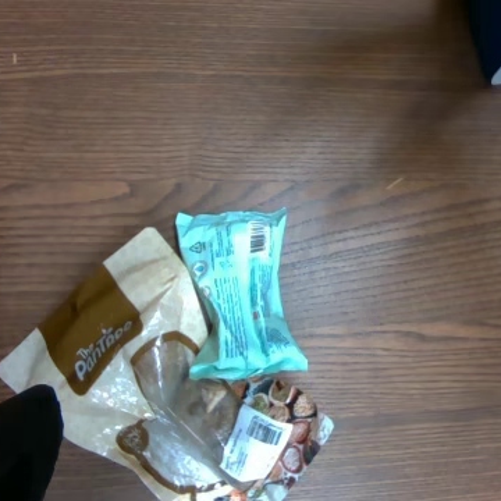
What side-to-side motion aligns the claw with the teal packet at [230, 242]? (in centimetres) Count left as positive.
+4.6
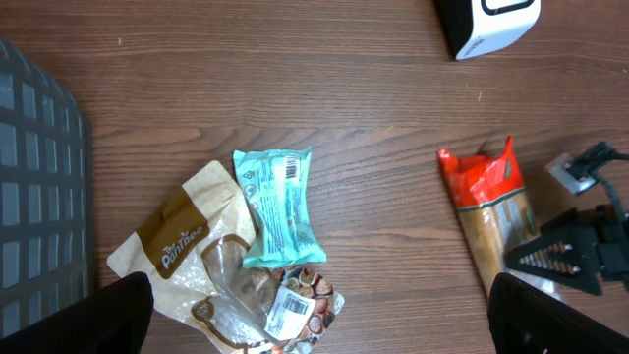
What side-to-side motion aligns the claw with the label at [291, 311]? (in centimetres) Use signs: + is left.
+2.3
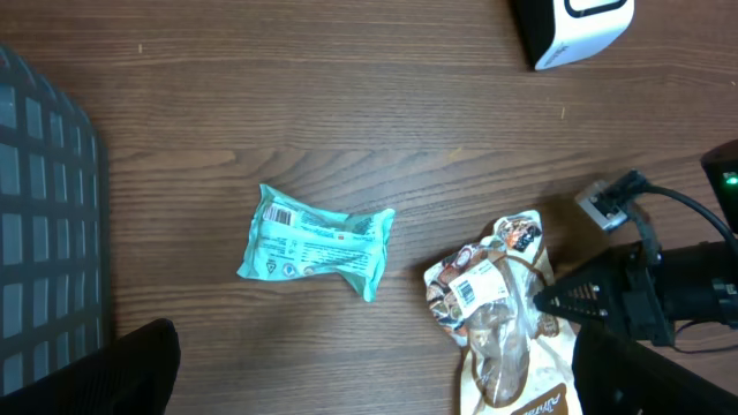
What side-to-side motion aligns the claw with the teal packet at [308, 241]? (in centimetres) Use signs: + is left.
+5.4
